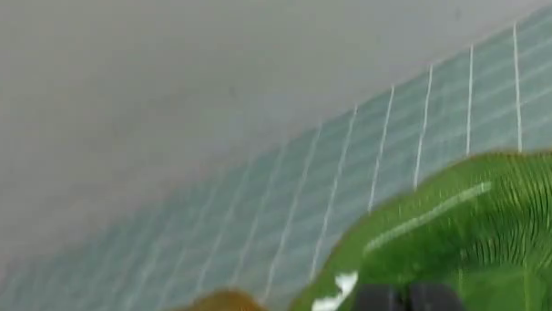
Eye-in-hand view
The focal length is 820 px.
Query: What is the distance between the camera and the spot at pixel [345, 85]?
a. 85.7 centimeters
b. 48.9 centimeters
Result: a. 85.7 centimeters
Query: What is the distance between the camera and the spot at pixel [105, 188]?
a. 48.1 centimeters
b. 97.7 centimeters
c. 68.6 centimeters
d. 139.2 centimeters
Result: b. 97.7 centimeters
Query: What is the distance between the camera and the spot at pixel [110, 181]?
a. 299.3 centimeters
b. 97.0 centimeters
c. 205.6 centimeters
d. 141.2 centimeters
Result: b. 97.0 centimeters
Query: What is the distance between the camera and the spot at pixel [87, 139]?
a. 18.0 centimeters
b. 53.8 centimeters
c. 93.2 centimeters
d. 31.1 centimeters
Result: c. 93.2 centimeters
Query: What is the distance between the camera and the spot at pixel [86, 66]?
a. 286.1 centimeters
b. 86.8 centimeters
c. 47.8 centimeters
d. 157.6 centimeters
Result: b. 86.8 centimeters
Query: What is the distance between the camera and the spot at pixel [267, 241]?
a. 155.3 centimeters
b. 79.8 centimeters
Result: b. 79.8 centimeters
